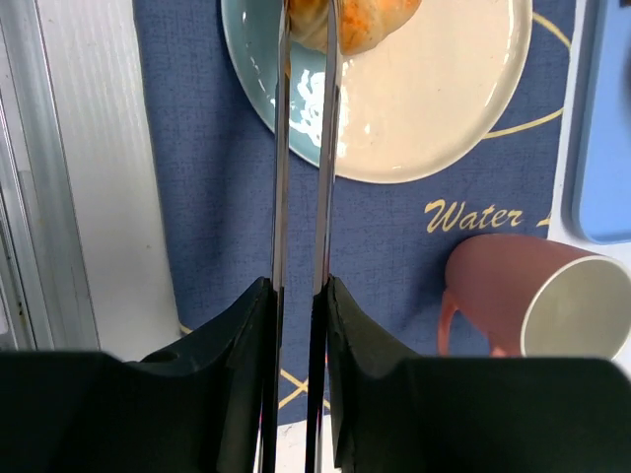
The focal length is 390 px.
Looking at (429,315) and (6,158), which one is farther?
(429,315)

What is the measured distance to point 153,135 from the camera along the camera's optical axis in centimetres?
23.7

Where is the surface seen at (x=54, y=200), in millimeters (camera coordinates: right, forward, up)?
(-162, 237, 26)

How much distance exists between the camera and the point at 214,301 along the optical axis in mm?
270

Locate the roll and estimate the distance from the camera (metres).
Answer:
[360,20], 0.205 metres

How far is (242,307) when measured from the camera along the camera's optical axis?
11.0 cm

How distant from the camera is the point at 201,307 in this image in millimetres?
269

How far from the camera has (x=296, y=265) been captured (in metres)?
0.28

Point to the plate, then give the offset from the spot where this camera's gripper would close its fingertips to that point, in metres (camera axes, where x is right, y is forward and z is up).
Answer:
(434, 108), offset (0.089, 0.120, 0.110)

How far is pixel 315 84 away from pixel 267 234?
0.10m

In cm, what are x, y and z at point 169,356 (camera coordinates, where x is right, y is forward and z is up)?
(-2.8, 7.4, -2.2)

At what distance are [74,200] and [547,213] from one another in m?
0.35

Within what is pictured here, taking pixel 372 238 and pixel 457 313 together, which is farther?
pixel 457 313

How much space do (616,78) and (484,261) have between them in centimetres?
19.3

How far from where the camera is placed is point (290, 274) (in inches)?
10.88

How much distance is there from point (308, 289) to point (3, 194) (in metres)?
0.20

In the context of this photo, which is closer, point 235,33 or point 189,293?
point 235,33

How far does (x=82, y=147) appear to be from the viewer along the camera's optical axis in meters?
0.23

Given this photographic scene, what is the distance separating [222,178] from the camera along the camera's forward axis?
25.2cm
